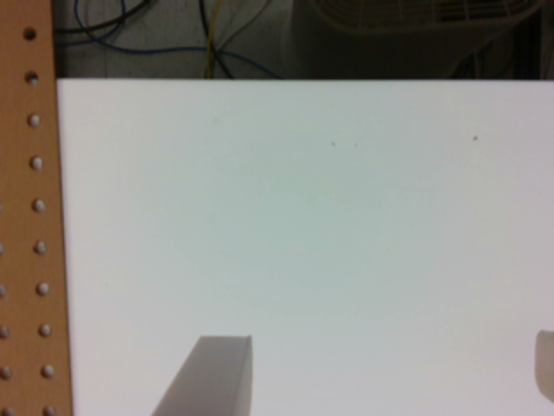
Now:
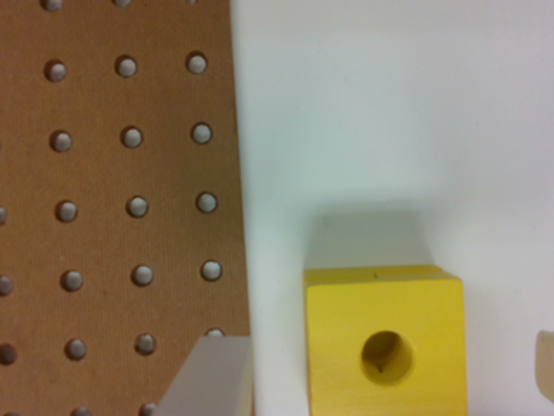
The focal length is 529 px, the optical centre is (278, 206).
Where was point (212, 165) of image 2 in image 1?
out of view
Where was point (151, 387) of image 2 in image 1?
out of view
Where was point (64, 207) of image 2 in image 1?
out of view
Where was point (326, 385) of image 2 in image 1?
out of view
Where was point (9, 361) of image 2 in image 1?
out of view
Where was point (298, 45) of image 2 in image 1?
[113, 402]
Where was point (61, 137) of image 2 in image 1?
out of view
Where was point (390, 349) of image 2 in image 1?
out of view
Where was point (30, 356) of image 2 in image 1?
out of view
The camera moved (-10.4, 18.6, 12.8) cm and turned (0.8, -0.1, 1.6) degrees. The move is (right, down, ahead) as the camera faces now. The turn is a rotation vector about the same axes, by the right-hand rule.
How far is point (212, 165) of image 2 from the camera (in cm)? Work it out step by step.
In image 1: out of view, so can't triangulate
Depth by eye ≈ 19.4 cm
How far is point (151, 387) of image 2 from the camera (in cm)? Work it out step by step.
In image 1: out of view, so can't triangulate
Depth by eye ≈ 19.5 cm
